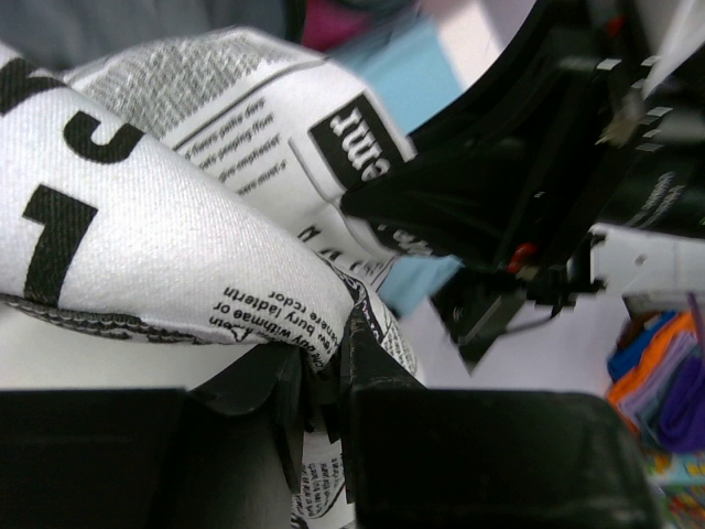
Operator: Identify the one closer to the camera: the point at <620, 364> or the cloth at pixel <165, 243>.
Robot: the cloth at pixel <165, 243>
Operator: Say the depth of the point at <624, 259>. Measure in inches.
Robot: around 15.8 inches
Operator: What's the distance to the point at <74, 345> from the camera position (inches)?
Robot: around 12.8 inches
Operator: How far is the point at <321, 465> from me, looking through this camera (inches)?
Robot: around 4.8 inches
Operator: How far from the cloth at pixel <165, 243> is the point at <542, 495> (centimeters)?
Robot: around 8.6 centimeters
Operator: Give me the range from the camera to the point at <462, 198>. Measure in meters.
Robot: around 0.185 meters
